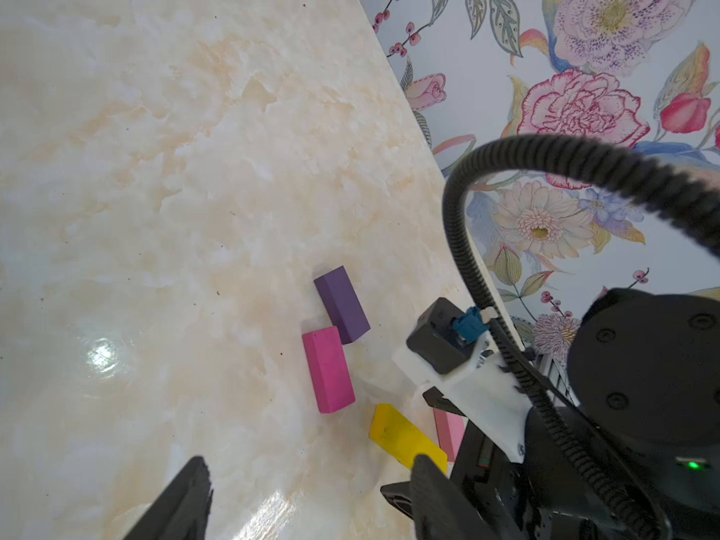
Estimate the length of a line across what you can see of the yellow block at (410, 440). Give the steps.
Physical size ≈ 3.4 cm
Edges: (395, 458), (419, 430)
Size in pixels = √((419 - 395)² + (458 - 430)²) = 37 px
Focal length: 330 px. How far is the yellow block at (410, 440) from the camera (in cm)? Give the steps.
Depth = focal length · physical size / size in pixels = 330 · 3.4 / 37 = 30.3 cm
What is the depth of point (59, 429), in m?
0.166
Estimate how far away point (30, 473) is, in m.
0.156
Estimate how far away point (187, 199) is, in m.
0.242
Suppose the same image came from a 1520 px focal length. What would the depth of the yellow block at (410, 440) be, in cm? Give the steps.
Depth = focal length · physical size / size in pixels = 1520 · 3.4 / 37 = 139.7 cm
